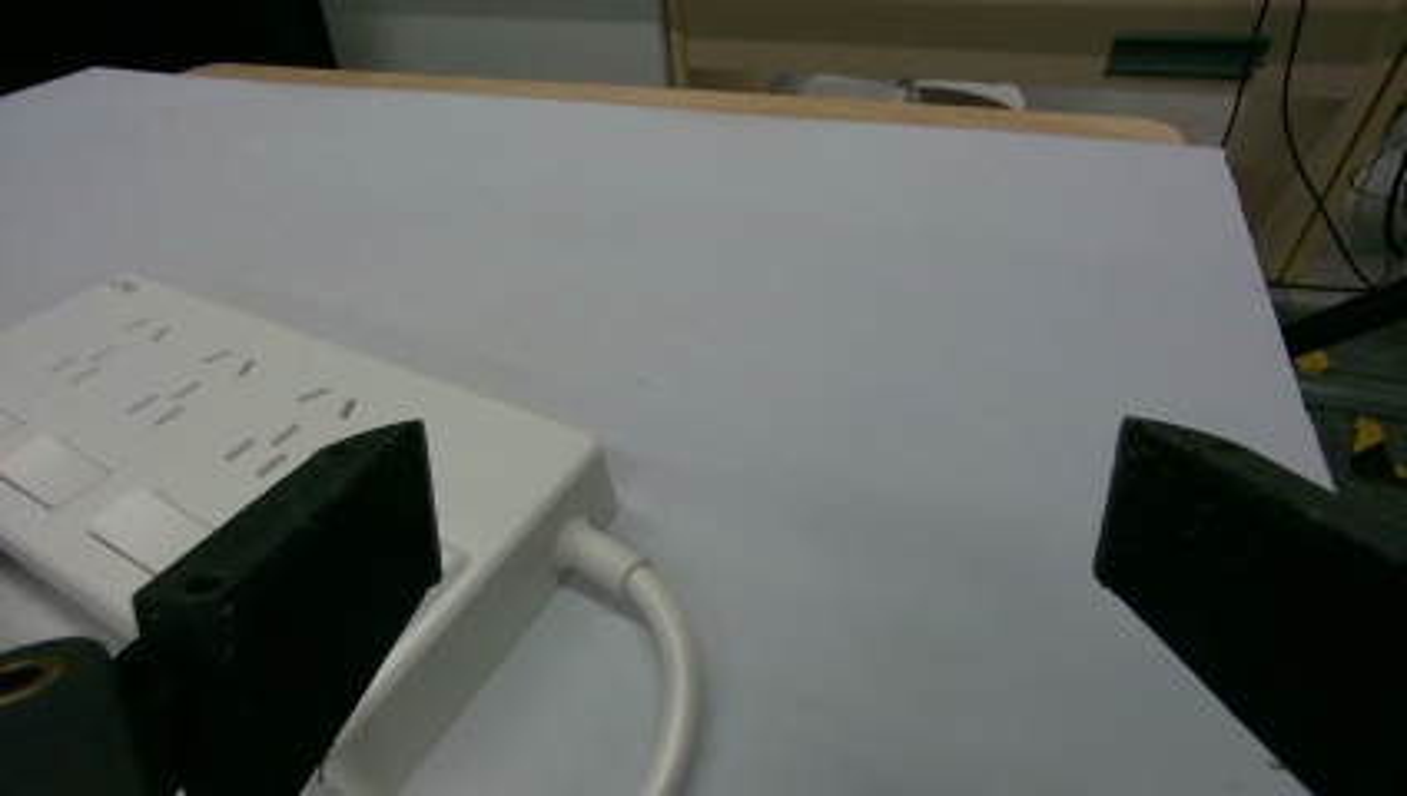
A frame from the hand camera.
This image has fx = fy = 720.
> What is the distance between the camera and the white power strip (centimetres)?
19.3 cm
